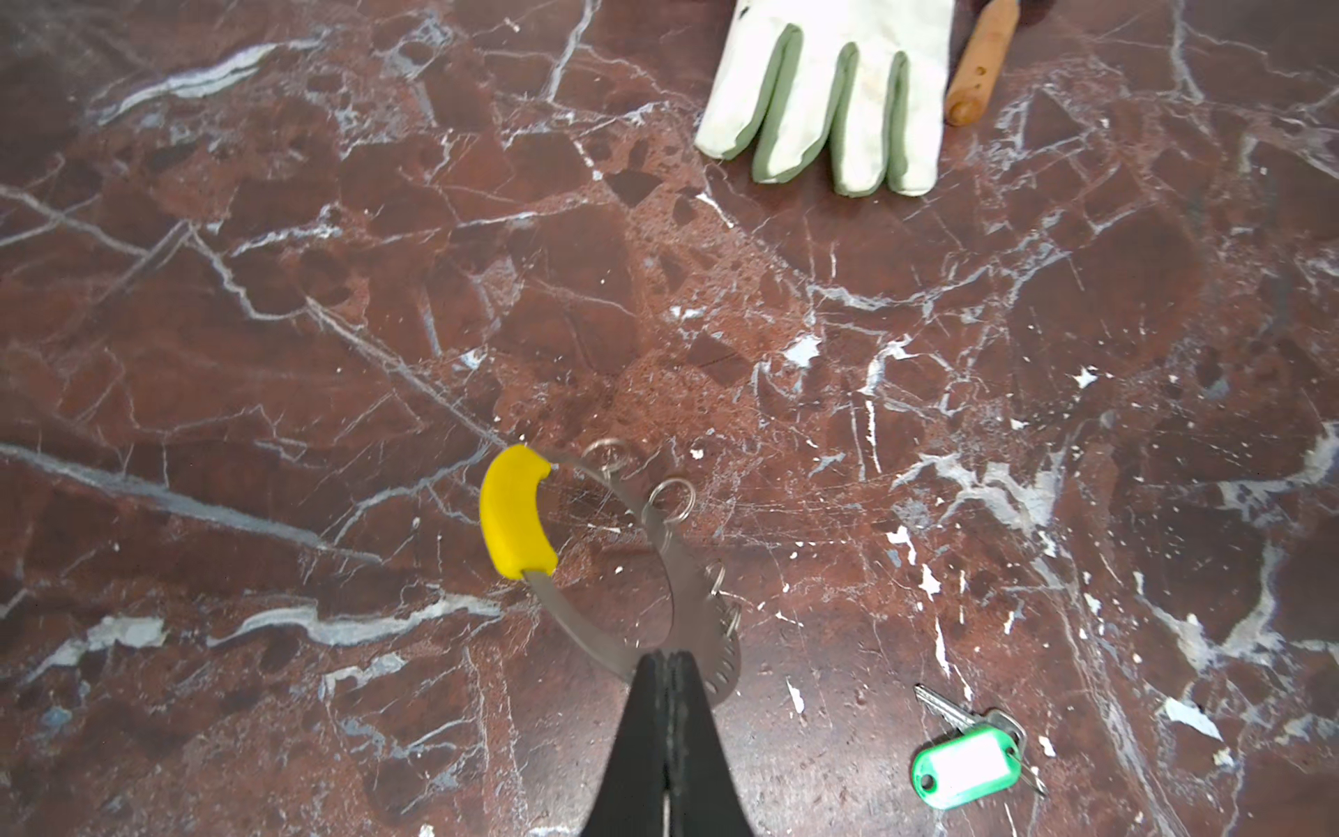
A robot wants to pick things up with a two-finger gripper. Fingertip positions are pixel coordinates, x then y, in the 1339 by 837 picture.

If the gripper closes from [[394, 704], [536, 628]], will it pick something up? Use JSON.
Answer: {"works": false, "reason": "misses"}

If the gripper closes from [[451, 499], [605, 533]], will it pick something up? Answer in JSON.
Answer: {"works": true}

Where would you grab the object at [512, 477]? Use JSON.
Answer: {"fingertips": [[495, 596], [585, 544]]}

